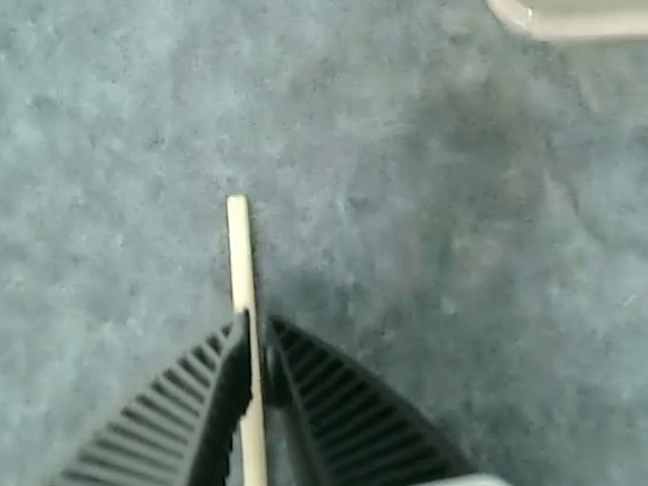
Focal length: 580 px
- Determine whether the spot at pixel column 433, row 131 is located at a distance greater than 6 centimetres from the camera.
- Yes
- Tell me how far into the scene the spot at pixel column 148, row 94 sits, measured from the camera.
- 15.2 centimetres
- depth from camera for the spot at pixel column 24, row 332
- 13.9 centimetres
- Please give distance of the spot at pixel column 557, row 177 from the spot at pixel column 148, row 94.
- 10.5 centimetres
- How far off is the spot at pixel column 446, row 339 from whoever took this picture?
- 13.6 centimetres
